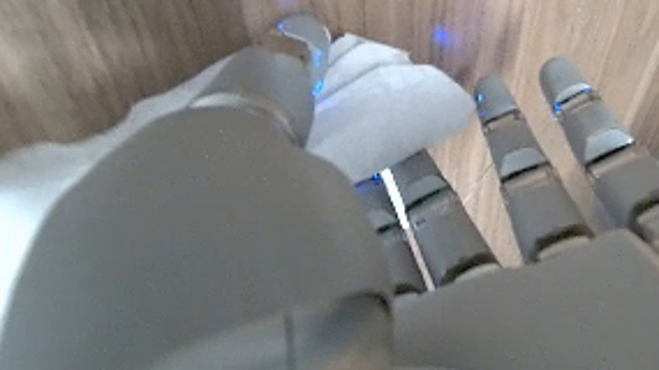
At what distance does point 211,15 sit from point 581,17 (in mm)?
140

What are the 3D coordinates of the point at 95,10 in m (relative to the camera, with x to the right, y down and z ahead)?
(-0.050, -0.036, 0.118)

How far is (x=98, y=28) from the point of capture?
0.398 feet

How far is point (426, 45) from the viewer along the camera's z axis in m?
0.16

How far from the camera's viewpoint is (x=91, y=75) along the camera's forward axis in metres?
0.13

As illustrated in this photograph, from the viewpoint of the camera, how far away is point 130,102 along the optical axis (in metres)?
0.14

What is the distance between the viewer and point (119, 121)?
138 mm

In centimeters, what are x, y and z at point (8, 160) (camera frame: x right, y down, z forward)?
(-7.5, -0.6, 13.4)

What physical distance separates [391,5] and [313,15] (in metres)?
0.03

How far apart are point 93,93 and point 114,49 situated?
0.46 inches

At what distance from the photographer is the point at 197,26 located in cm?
12.9

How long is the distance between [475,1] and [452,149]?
0.06 meters

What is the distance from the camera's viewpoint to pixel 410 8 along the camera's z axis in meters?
0.15

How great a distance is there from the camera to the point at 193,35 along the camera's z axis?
5.14 inches

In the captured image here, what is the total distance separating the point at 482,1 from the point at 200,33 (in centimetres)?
8.9

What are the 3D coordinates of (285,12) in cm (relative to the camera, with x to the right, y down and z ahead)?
(-1.1, -4.2, 13.6)

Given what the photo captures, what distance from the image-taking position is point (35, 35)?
0.12 metres
